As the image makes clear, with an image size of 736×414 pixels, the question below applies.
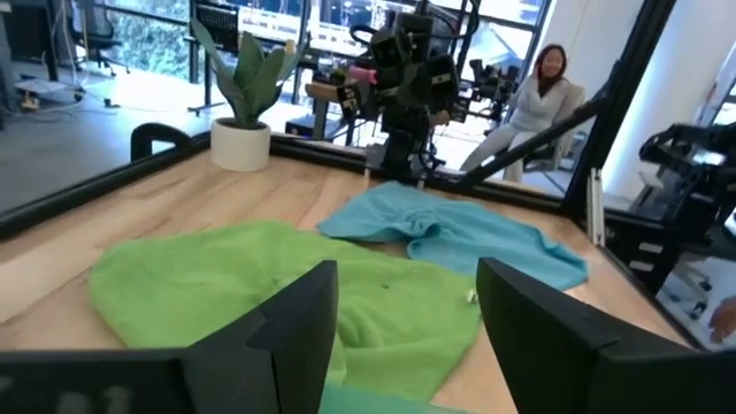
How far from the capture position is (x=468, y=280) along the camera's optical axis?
44.6cm

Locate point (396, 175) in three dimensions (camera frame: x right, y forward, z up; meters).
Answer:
(0.050, 0.750, 0.072)

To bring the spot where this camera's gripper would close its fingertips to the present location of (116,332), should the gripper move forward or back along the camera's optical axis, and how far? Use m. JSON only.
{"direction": "forward", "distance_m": 0.170}

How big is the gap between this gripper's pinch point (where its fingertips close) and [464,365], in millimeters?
256

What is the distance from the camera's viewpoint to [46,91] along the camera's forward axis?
9.432ft

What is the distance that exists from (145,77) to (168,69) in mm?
357

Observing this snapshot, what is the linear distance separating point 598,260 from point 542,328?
0.620 metres

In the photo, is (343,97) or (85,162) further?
(85,162)

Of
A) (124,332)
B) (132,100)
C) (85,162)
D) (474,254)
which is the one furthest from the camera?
(132,100)

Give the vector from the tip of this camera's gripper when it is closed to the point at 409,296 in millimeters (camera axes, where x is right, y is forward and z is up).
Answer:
(31, 290, -72)

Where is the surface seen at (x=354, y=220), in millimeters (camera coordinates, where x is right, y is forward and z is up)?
(-23, 525, -13)

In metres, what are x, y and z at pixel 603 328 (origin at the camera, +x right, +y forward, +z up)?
(0.040, 0.064, -0.020)

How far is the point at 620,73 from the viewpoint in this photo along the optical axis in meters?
0.641

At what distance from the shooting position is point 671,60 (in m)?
2.370

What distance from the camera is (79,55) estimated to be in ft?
10.924

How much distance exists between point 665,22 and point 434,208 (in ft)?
1.606

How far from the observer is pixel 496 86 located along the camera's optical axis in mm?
2199

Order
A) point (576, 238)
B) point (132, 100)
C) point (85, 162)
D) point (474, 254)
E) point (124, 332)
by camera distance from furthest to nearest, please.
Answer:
point (132, 100)
point (85, 162)
point (576, 238)
point (474, 254)
point (124, 332)

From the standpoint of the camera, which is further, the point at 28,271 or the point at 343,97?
the point at 343,97

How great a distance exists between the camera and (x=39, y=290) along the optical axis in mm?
302

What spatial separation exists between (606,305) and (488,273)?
0.470m

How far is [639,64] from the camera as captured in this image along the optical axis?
2.058ft

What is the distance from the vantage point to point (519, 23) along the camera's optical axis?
3.195m

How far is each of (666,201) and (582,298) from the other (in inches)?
21.28

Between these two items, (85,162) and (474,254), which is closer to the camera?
(474,254)

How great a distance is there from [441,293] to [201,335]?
0.795 feet

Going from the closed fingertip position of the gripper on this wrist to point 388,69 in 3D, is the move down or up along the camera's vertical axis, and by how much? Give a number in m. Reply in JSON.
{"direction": "up", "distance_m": 0.238}
